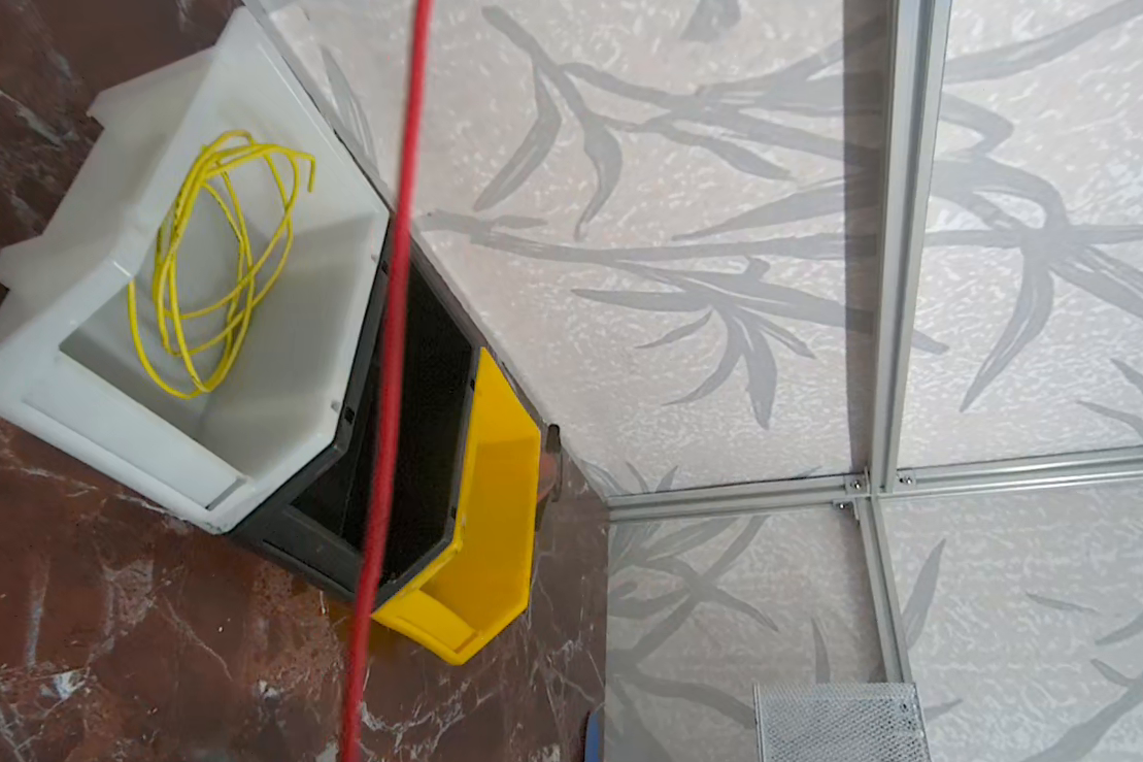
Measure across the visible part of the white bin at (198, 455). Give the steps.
Actual span ≈ 18.5 cm
Edge pixels: (98, 468), (306, 94)
Apparent span = √((306 − 98)² + (468 − 94)²) = 428 px
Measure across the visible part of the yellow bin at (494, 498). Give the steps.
Actual span ≈ 18.6 cm
Edge pixels: (434, 651), (529, 414)
Apparent span = √((529 − 434)² + (651 − 414)²) = 255 px
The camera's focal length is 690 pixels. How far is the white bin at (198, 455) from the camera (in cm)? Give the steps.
Distance from the camera = focal length × actual span ÷ apparent span = 690 × 18.5 ÷ 428 = 29.8 cm
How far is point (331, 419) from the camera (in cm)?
32.8
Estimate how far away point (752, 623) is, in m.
0.972
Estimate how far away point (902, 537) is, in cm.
95.1
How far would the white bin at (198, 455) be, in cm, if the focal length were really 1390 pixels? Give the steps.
Distance from the camera = focal length × actual span ÷ apparent span = 1390 × 18.5 ÷ 428 = 60.1 cm
